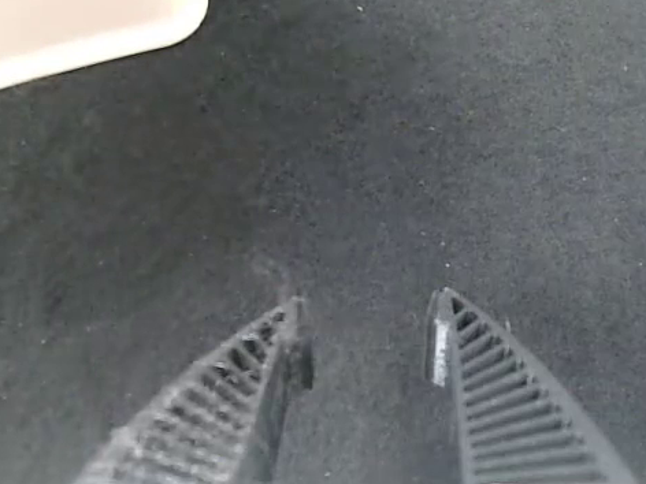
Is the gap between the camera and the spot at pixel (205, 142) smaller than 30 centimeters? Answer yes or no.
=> yes
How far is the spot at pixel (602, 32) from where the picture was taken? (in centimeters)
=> around 20.6 centimeters
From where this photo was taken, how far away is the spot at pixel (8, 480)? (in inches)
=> around 6.7 inches
